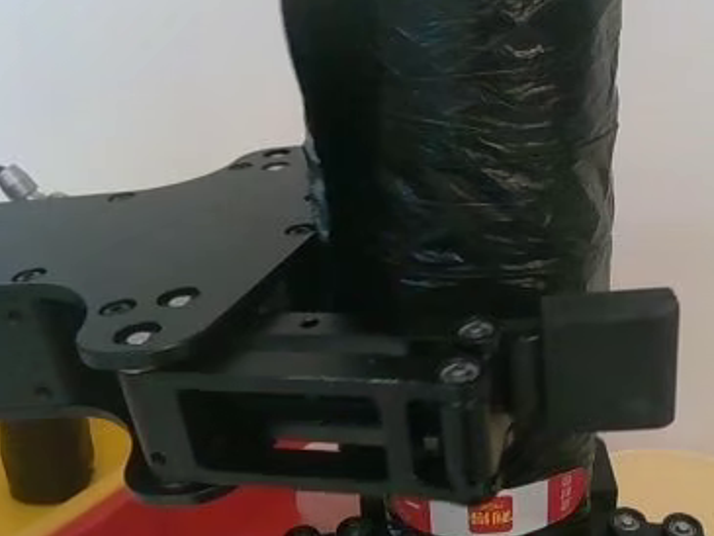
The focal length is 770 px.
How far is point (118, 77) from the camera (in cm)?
52.0
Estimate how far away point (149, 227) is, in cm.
12.4
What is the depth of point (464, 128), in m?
0.104
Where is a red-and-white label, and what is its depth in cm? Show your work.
Location: (521, 509)
Edges: (408, 525), (584, 497)
Span in pixels = √((584 - 408)² + (525 - 497)²) = 178 px
Actual span ≈ 3.2 cm
Depth = focal length · actual span / span in pixels = 770 · 3.2 / 178 = 13.8 cm
